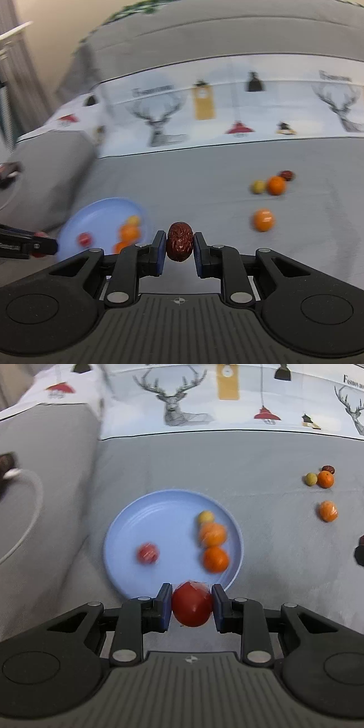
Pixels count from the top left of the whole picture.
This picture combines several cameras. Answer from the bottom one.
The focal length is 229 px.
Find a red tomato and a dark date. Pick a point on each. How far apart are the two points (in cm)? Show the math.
Red tomato: pixel (191, 608), depth ≈ 12.6 cm
Dark date: pixel (329, 469), depth ≈ 43.0 cm
Difference in the image plane ≈ 35.4 cm
Depth difference = 43.0 - 12.6 = 30.4 cm
Distance = sqrt(difference in the image plane^2 + depth difference^2) = sqrt(35.4^2 + 30.4^2) = 46.7 cm
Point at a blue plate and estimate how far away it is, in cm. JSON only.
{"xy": [126, 537], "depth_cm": 34.3}
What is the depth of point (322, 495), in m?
0.42
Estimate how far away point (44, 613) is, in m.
0.20
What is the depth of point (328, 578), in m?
0.32
